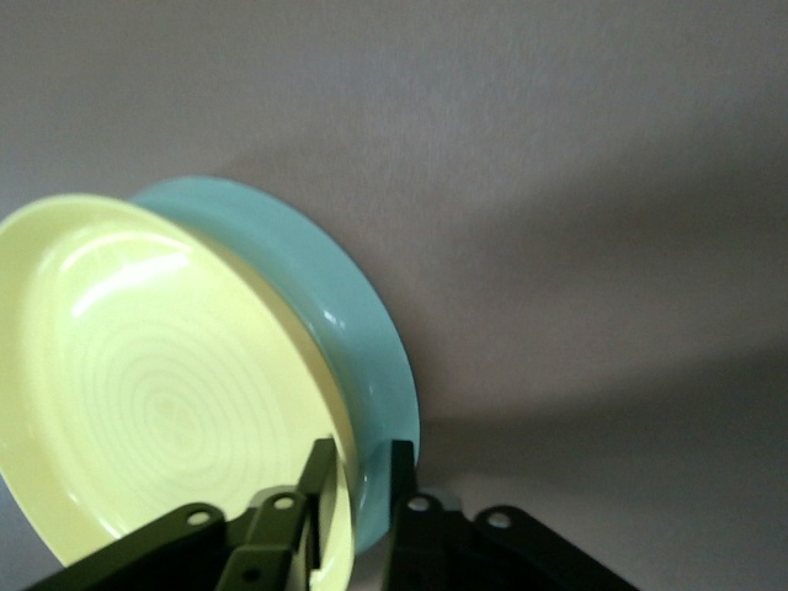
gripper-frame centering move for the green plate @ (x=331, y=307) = Left: 12 mm and up: 56 mm
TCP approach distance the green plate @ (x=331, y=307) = 9 mm
